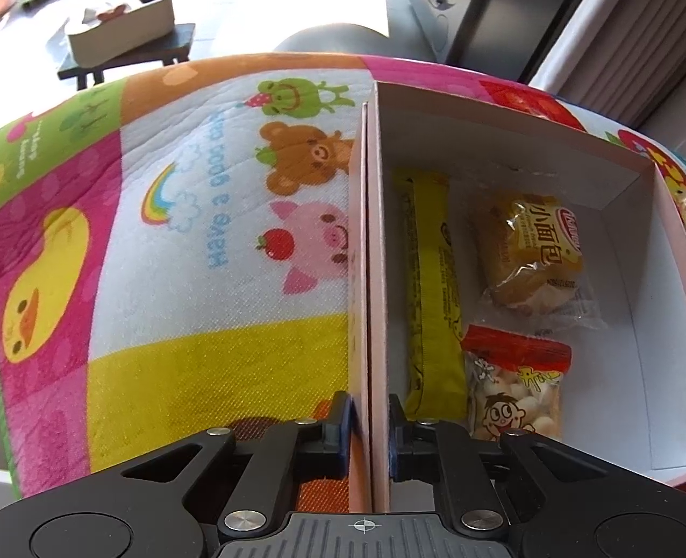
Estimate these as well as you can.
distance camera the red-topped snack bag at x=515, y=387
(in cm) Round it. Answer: 17 centimeters.
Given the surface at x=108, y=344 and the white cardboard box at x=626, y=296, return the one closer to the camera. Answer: The surface at x=108, y=344.
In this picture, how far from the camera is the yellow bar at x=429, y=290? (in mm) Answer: 187 millimeters.
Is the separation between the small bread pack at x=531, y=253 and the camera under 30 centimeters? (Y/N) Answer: Y.
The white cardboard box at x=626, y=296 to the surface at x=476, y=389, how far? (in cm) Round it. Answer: 14 centimeters.
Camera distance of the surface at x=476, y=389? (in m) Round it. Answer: 0.17 meters.
